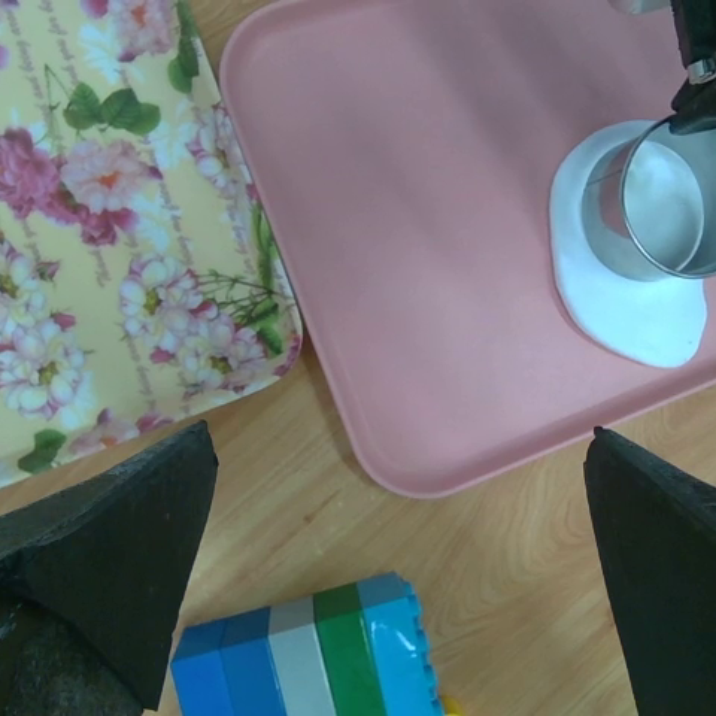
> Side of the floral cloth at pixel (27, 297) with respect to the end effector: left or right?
left
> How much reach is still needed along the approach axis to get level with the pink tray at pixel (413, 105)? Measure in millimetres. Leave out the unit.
190
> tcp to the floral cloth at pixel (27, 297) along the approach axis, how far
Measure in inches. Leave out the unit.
4.2
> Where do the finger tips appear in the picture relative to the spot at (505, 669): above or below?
Above.
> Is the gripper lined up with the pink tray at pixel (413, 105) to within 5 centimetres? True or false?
True.
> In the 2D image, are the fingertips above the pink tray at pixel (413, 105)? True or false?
False.
